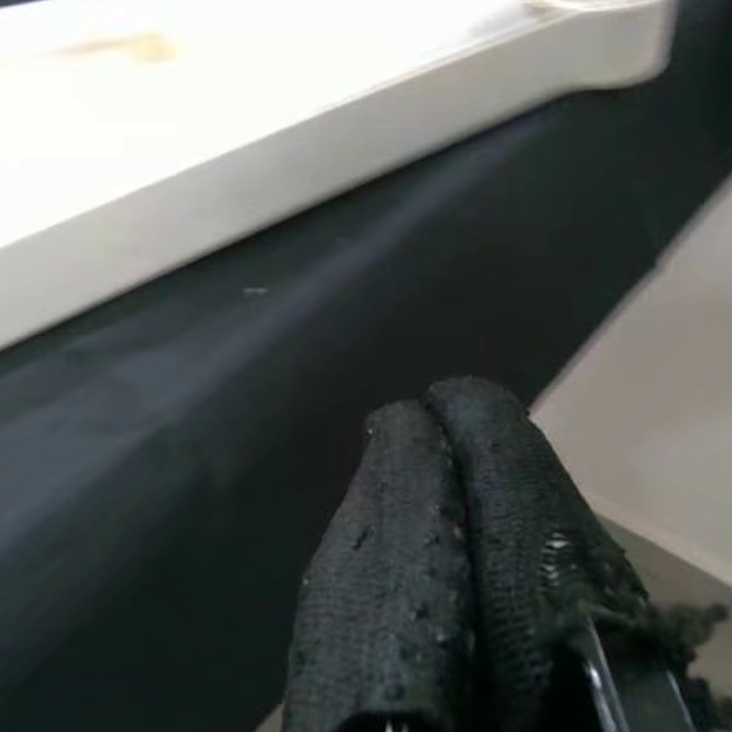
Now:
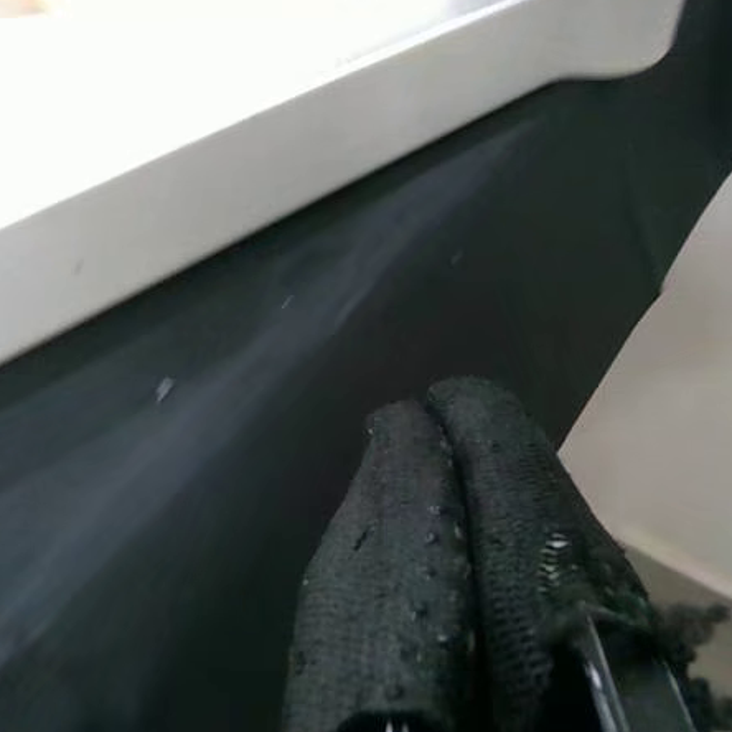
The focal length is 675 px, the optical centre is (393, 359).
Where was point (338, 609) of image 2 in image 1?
on the gripper
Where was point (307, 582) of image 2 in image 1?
on the gripper
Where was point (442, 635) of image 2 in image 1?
on the gripper
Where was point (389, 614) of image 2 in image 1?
on the gripper
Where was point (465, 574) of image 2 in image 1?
on the gripper
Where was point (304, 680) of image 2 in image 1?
on the gripper
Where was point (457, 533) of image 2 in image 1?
on the gripper
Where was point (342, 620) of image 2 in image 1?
on the gripper
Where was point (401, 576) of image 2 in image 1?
on the gripper
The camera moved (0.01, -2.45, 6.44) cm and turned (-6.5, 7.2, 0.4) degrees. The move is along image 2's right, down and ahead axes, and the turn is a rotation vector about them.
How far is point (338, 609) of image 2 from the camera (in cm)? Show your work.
In image 1: it moves with the camera, so can't triangulate
Estimated depth ≈ 5.9 cm
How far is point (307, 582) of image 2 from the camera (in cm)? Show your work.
In image 1: it moves with the camera, so can't triangulate
Estimated depth ≈ 6.4 cm
